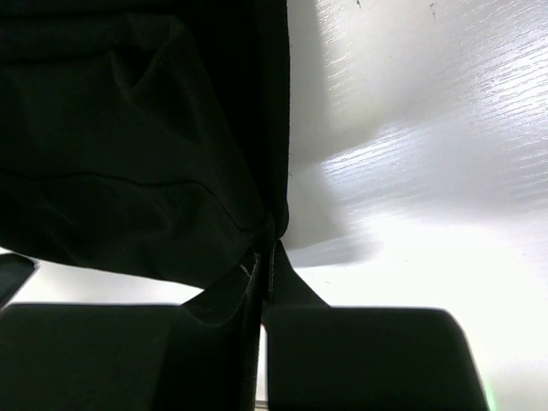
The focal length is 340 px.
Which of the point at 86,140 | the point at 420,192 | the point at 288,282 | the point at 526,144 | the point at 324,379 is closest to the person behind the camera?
the point at 324,379

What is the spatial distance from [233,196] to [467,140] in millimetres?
100

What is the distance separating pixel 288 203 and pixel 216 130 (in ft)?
0.18

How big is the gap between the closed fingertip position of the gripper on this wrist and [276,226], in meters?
0.01

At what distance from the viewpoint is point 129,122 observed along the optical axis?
16.2cm

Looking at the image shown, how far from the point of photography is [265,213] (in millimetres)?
155

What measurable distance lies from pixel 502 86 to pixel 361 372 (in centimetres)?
12.3

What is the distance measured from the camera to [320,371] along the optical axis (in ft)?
0.10

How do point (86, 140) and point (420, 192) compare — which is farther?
point (86, 140)

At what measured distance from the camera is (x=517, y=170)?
0.13m

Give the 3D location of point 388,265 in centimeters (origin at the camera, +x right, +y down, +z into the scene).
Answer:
(6.0, 3.5, 18.8)

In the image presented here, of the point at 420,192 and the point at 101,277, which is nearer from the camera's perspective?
the point at 420,192

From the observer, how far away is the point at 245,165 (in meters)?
0.15

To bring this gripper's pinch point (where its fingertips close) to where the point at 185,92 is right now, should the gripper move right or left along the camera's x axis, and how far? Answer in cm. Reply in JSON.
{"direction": "left", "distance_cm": 3.4}

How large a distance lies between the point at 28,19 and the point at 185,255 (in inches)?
5.50

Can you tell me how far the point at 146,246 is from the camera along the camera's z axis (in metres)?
0.22

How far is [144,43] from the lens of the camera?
13.6 centimetres

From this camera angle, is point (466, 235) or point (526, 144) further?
point (466, 235)

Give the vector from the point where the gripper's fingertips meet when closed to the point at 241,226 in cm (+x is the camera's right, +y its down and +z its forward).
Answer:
(-1.3, -0.8, 1.3)

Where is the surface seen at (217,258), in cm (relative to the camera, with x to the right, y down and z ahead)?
(-3.9, 3.3, 20.4)

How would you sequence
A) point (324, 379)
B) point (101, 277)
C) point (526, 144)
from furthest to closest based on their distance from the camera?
point (101, 277)
point (526, 144)
point (324, 379)

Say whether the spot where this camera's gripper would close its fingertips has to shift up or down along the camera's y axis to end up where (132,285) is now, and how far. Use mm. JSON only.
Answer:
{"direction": "down", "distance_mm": 52}

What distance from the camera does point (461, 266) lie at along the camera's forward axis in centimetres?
17.5

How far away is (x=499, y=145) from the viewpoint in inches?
5.06

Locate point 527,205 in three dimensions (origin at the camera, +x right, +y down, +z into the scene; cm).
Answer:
(10.5, 0.1, 14.2)
